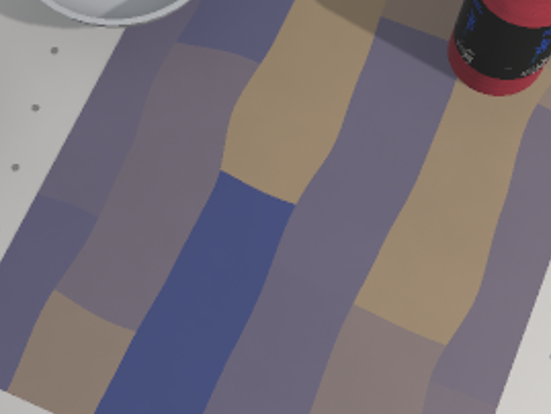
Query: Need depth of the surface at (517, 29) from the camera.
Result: 414 mm
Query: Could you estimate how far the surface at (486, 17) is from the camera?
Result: 419 mm
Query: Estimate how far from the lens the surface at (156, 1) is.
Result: 472 mm
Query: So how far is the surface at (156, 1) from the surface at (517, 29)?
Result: 164 mm
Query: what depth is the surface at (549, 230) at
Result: 441 mm
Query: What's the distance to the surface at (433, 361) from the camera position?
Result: 418 mm
